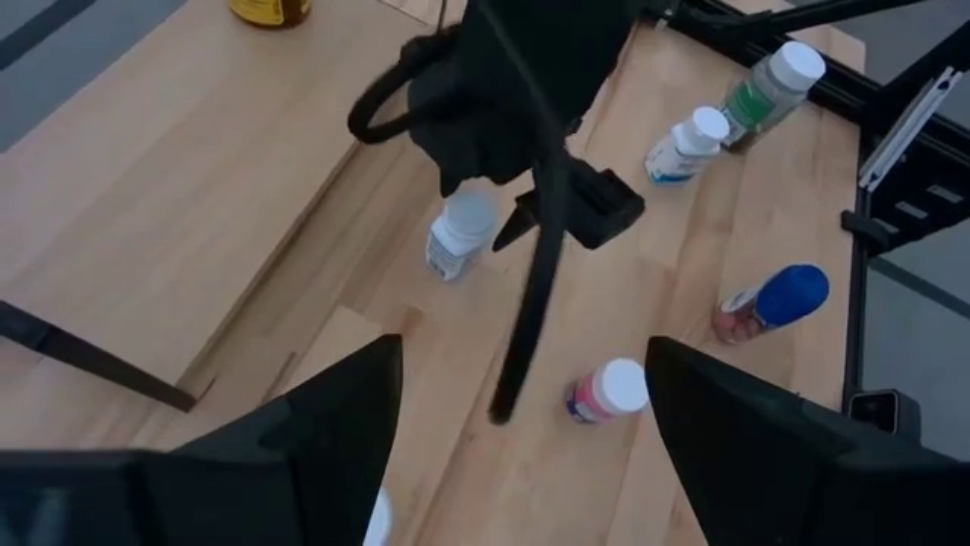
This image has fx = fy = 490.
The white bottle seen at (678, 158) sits 49.9 cm from the camera.
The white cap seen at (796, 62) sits 50.4 cm from the camera.
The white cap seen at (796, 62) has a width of 5.0 cm.
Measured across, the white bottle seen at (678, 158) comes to 5.0 cm.
